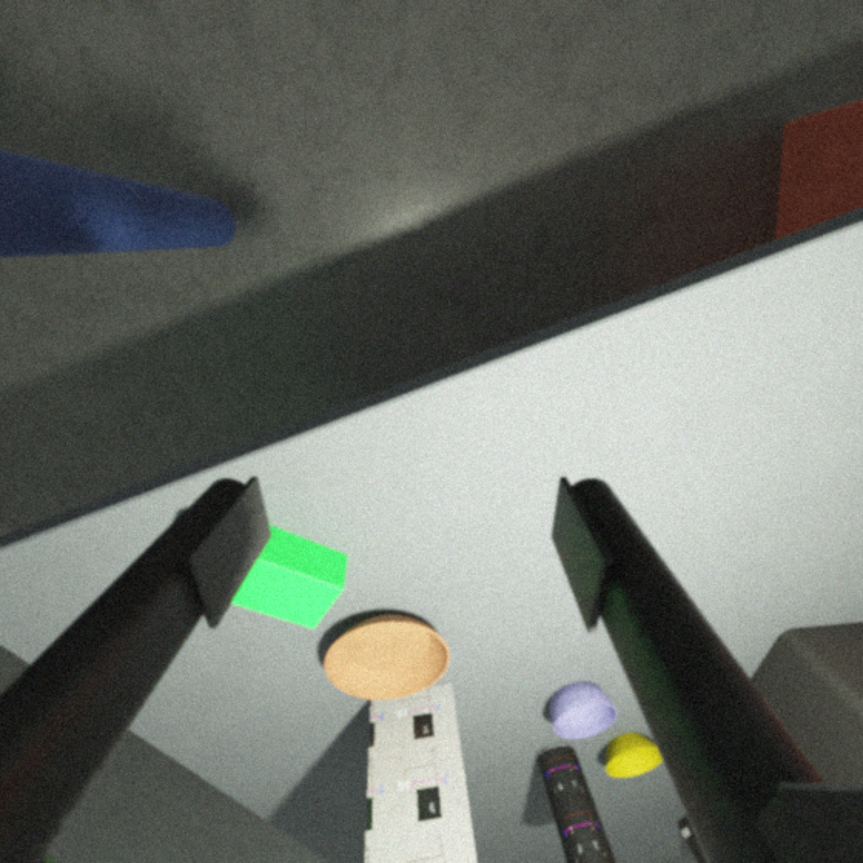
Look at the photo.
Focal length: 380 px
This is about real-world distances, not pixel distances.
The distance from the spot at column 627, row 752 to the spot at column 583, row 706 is 15.6 centimetres.
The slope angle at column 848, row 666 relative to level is 90 degrees.
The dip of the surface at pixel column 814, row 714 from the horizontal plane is 90 degrees.
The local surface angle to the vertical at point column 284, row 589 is 90 degrees.
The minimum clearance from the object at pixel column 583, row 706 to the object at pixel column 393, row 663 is 16.1 centimetres.
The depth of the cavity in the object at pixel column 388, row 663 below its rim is 1.9 centimetres.
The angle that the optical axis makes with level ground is 62 degrees.
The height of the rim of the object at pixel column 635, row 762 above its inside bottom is 1.8 centimetres.
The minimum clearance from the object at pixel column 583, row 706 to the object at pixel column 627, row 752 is 8.4 centimetres.
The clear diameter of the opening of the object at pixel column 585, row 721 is 7.2 centimetres.
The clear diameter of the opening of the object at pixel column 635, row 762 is 7.5 centimetres.
